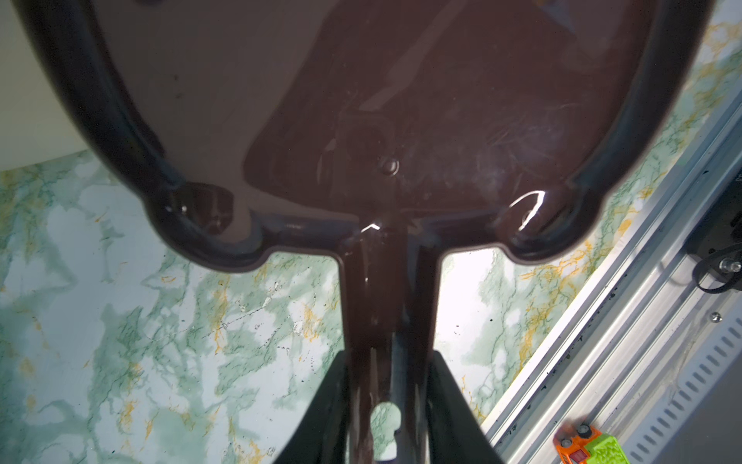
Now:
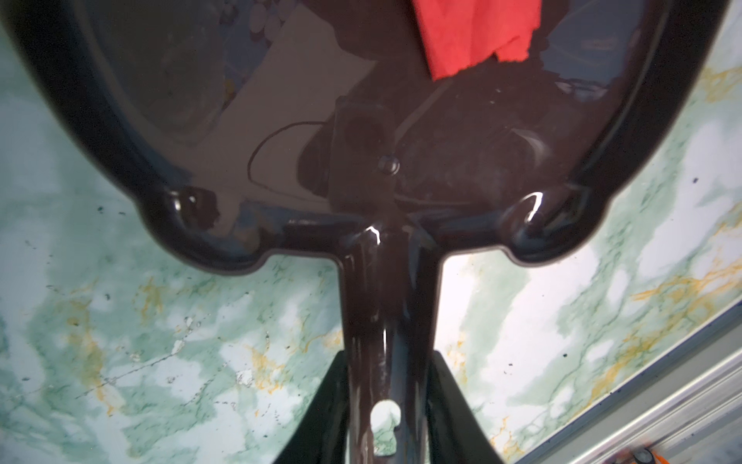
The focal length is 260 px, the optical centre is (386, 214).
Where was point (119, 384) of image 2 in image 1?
[228, 328]
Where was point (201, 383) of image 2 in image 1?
[273, 330]
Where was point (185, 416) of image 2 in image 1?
[257, 358]
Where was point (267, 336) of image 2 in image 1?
[314, 297]
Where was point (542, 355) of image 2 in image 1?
[476, 319]
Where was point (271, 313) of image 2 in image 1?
[319, 281]
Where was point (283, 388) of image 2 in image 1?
[319, 338]
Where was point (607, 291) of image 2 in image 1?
[503, 272]
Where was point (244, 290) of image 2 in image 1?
[307, 266]
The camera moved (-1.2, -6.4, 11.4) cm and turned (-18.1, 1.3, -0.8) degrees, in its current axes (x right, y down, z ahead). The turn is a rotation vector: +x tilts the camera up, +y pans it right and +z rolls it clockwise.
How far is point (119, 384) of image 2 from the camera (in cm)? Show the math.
Same point in image 1: (228, 328)
Lens distortion: small, but non-square pixels can throw off triangulation
Estimated depth ≈ 13.2 cm
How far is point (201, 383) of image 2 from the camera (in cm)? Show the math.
Same point in image 1: (273, 330)
Lens distortion: small, but non-square pixels can throw off triangulation
Estimated depth ≈ 13.7 cm
